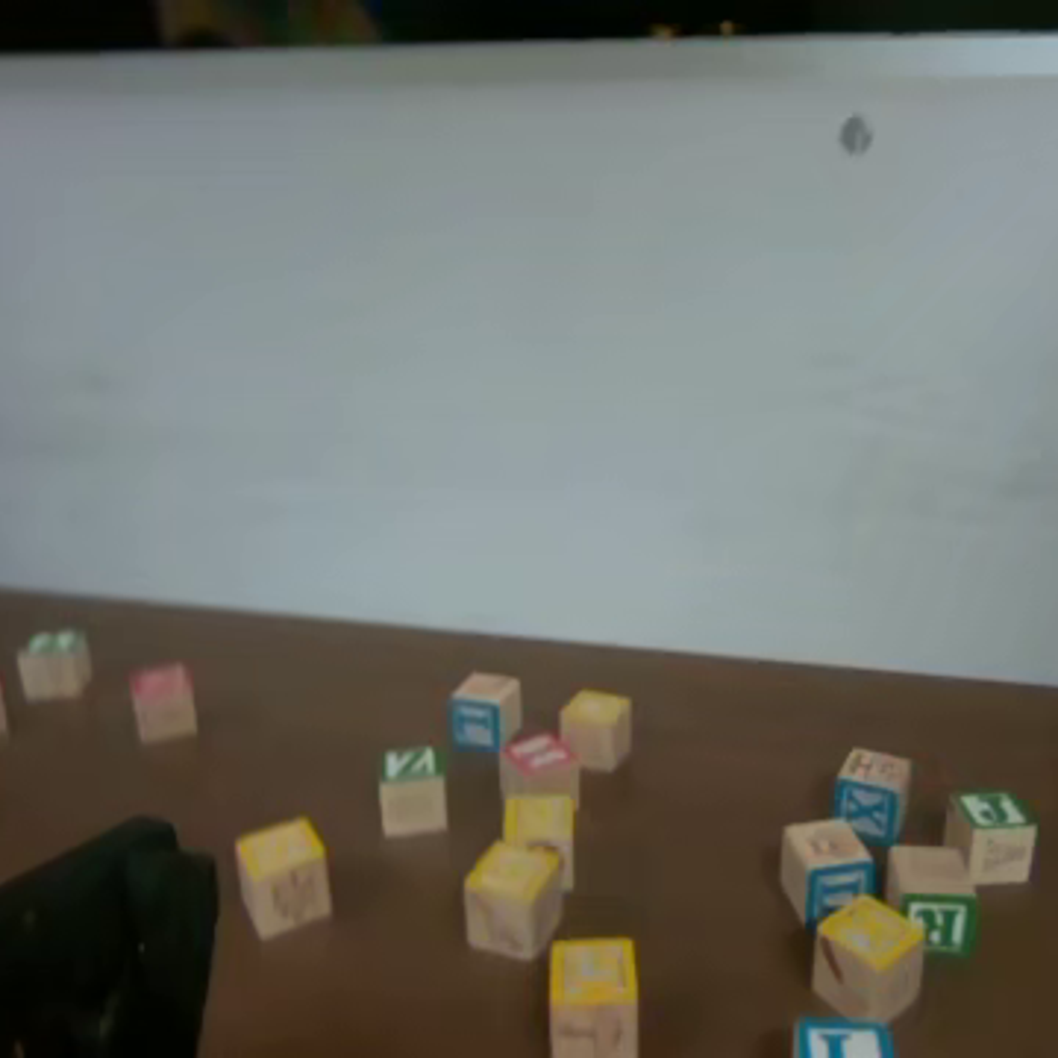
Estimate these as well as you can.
Teleop here, how wide is the plain wooden block at (x=509, y=891) so I can set the jaws, in inches?
Answer: About 1.6 inches
Tell me the distance from the viewpoint to the plain wooden block at (x=509, y=891). (Unit: inches)
Answer: About 15.2 inches
distance camera the cube at (x=595, y=965)
(Unit: inches)
Answer: About 13.7 inches
What is the true 3D distance from the cube at (x=595, y=965) to the plain wooden block at (x=509, y=891), in inches?
Answer: About 2.2 inches
